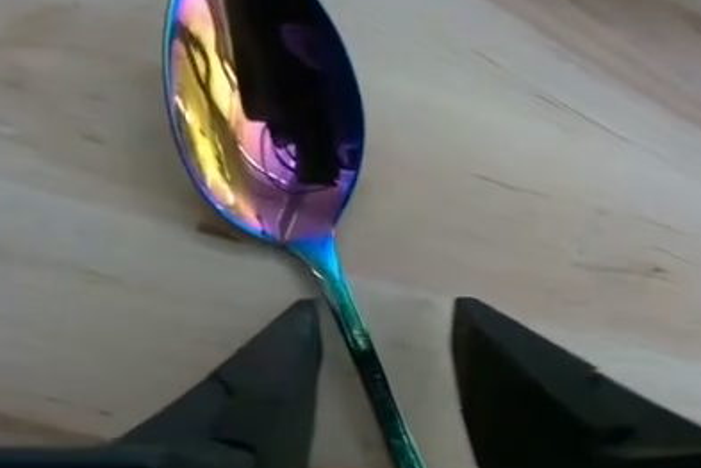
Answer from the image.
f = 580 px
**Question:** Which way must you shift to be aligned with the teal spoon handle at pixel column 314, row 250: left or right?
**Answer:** Pretty sure it's left.

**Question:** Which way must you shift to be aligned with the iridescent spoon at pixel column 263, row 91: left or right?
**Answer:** Pretty sure it's left.

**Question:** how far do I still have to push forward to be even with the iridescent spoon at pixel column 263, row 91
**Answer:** 6 millimetres.

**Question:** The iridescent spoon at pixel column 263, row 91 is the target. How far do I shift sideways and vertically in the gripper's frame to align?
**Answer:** Move the gripper 22 millimetres to the left and 42 millimetres up.

